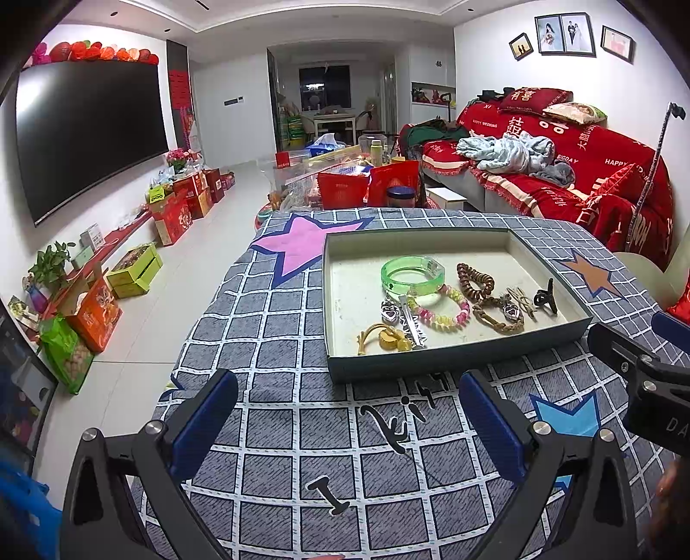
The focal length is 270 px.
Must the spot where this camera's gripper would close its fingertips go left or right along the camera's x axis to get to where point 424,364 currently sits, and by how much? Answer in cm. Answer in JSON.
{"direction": "right", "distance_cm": 6.1}

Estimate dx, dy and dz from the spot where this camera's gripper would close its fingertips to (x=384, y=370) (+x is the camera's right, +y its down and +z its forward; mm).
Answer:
(29, 25, 73)

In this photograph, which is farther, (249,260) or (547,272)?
(249,260)

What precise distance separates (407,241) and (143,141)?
2.721 metres

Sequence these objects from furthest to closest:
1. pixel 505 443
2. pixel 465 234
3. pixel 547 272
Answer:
pixel 465 234 > pixel 547 272 > pixel 505 443

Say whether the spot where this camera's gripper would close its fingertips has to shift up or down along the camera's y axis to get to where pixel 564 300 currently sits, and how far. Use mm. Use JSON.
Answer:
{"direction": "up", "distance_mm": 27}

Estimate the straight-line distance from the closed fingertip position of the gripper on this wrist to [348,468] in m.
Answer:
0.089

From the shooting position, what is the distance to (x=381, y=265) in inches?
13.56

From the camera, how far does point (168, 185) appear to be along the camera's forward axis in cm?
194.1

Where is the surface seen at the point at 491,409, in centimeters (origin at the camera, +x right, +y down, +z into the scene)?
(5.0, 3.9, 7.6)

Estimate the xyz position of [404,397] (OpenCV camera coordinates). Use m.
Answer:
(0.045, 0.082, 0.198)

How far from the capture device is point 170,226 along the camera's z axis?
1.735 meters

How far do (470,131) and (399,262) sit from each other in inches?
112.63

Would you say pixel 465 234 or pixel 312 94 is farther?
pixel 312 94

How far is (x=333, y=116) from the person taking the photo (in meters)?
4.737

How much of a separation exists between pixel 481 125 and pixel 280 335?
2.893 meters

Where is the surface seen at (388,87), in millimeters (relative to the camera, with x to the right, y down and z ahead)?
(833, -4305, 4246)

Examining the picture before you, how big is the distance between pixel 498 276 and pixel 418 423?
0.234 metres

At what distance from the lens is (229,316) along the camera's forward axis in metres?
0.285

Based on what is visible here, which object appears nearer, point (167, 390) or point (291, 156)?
point (167, 390)

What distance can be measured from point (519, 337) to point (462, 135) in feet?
9.695

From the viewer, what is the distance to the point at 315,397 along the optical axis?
200 millimetres

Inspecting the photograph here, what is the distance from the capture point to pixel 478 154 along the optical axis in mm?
1396

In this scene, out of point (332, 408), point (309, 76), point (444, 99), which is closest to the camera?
point (332, 408)

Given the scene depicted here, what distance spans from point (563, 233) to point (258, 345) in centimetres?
62.2

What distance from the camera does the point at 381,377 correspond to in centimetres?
21.0

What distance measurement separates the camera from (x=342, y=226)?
45.9 centimetres
